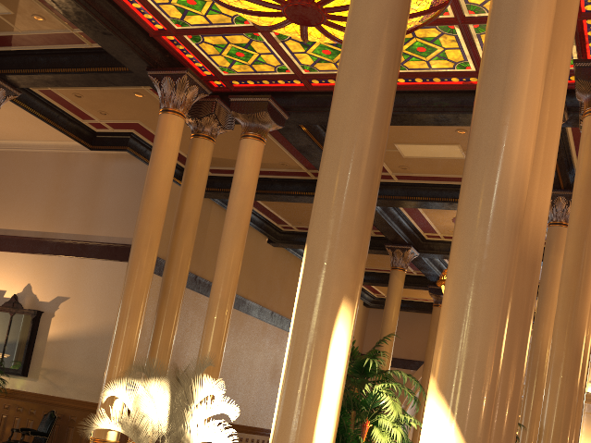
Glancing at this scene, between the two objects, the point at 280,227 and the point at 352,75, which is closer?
the point at 352,75

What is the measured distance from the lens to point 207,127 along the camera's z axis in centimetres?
1201

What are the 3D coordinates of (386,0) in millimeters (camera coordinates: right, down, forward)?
(498, -1217, 4686)

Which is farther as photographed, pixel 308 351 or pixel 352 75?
pixel 352 75

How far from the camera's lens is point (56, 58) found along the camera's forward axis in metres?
12.2

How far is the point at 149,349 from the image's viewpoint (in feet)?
36.9

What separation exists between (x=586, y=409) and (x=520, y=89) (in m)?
21.9

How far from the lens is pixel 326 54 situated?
1067 centimetres

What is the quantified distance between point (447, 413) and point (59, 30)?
9.35 m

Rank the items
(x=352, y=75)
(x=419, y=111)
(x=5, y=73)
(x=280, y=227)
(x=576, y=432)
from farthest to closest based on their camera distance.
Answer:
(x=280, y=227) > (x=5, y=73) > (x=419, y=111) > (x=576, y=432) > (x=352, y=75)

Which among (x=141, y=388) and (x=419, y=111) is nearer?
(x=141, y=388)

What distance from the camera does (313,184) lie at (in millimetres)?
15801

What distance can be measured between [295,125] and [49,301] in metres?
6.50

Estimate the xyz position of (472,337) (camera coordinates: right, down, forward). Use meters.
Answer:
(0.88, 0.56, 3.87)

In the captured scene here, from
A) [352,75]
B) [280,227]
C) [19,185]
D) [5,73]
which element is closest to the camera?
[352,75]

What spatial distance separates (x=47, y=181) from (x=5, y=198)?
106cm

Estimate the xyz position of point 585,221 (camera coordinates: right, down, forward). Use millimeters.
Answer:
(3121, -3, 8550)

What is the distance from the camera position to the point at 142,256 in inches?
424

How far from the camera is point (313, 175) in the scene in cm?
1553

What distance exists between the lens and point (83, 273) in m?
15.6

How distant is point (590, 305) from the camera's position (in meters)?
8.41

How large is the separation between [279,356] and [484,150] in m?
17.7

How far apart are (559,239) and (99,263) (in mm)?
8428
